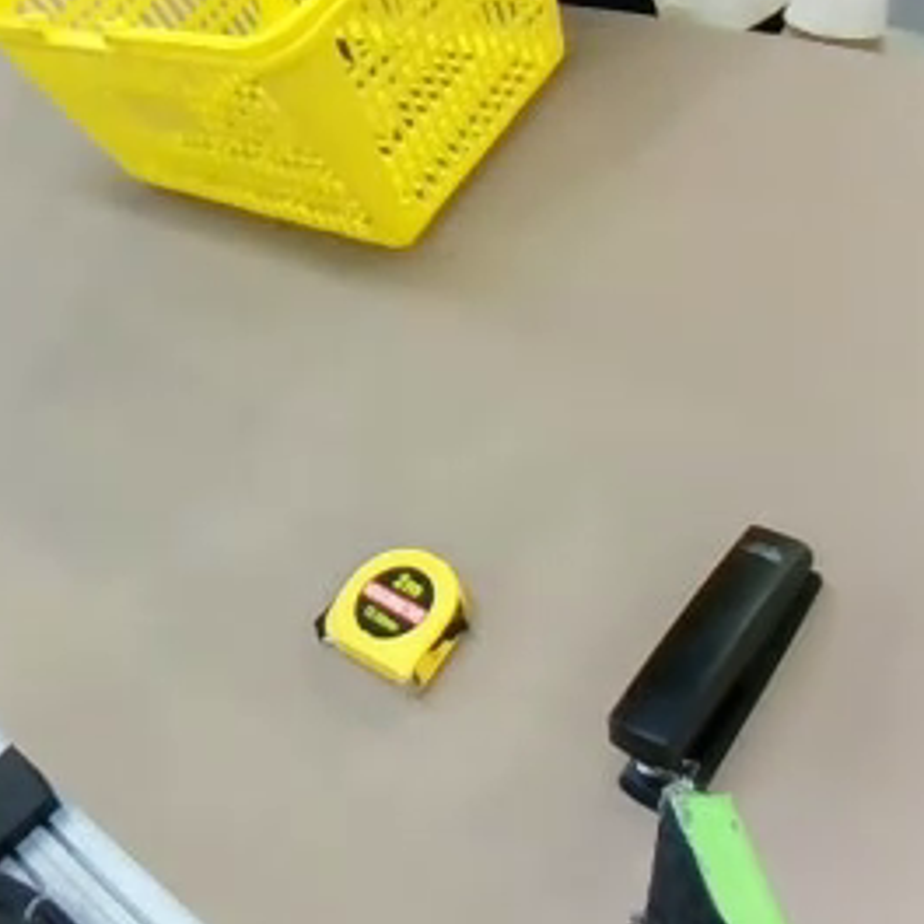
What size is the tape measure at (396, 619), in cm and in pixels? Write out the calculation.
Real size: about 6.1 cm
Endpoints: (364, 668), (438, 557)
Size in the image = sqrt((438 - 364)^2 + (668 - 557)^2) = 133 px
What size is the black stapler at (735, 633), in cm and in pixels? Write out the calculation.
Real size: about 12.0 cm
Endpoints: (630, 792), (797, 541)
Size in the image = sqrt((797 - 630)^2 + (792 - 541)^2) = 301 px
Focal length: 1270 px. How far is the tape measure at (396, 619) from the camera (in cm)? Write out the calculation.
Distance = focal length * real size / size in the image = 1270 * 6.1 / 133 = 58.2 cm
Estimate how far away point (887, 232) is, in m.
0.592
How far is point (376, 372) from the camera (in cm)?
69.8
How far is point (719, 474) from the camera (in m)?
0.560
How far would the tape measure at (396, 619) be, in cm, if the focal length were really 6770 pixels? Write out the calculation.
Distance = focal length * real size / size in the image = 6770 * 6.1 / 133 = 310.5 cm
